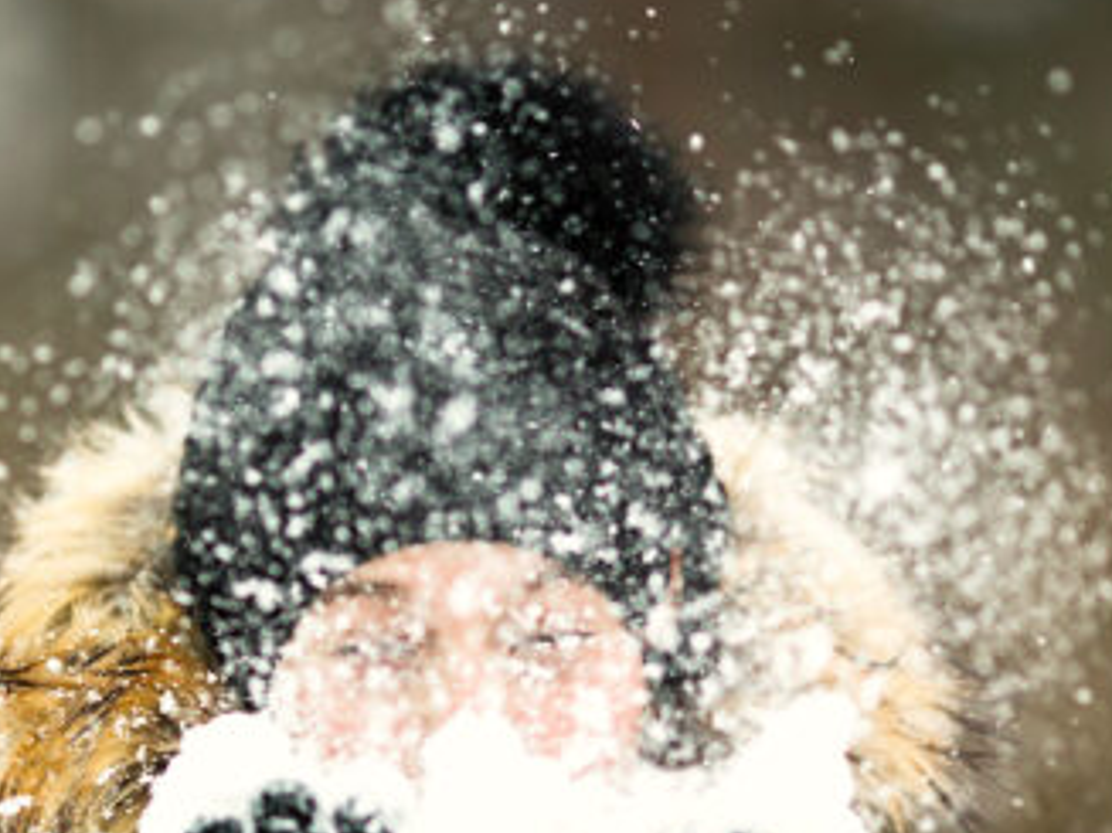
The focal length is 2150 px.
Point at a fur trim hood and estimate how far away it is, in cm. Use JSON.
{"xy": [154, 674], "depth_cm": 92.7}
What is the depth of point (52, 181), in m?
1.27
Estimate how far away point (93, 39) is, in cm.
127.6
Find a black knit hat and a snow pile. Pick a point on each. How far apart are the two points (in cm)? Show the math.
Black knit hat: at (453, 365), depth: about 87.1 cm
Snow pile: at (528, 824), depth: about 86.4 cm
Gap in the image plane: about 18.8 cm
Depth gap = 87.1 - 86.4 = 0.7 cm
Straight-line distance = sqrt(gap in the image plane^2 + depth gap^2) = sqrt(18.8^2 + 0.7^2) = 18.8 cm
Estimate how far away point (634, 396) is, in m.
0.89
